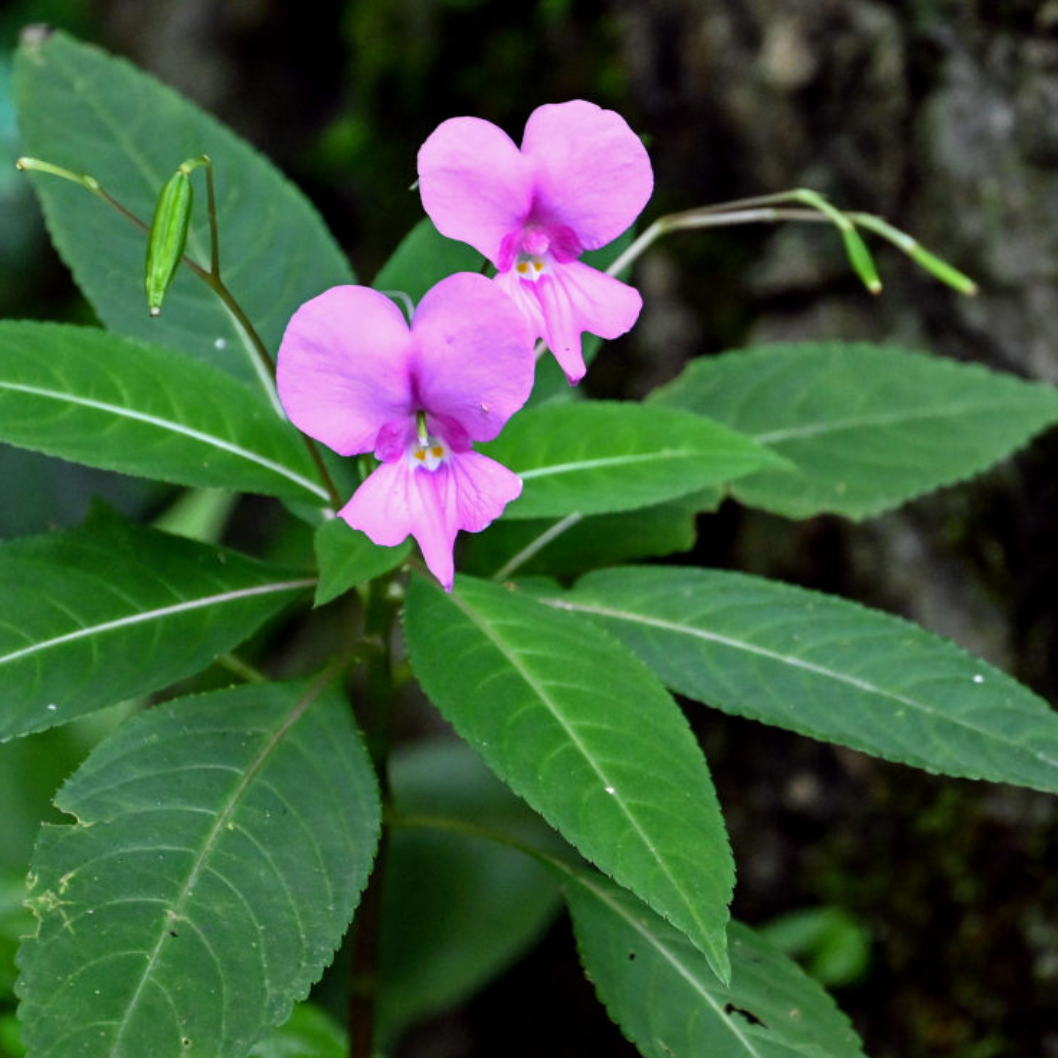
direct distance the flower petal at x=431, y=505–the green leaf at x=852, y=681 (inches): 2.2
width (the flower petal at x=431, y=505) (inches): 0.7
true distance the lateral petal at x=471, y=357 to the green seed pod at x=166, y=236 (inches): 1.3
the pink flower at x=415, y=403 real width (inches): 1.2
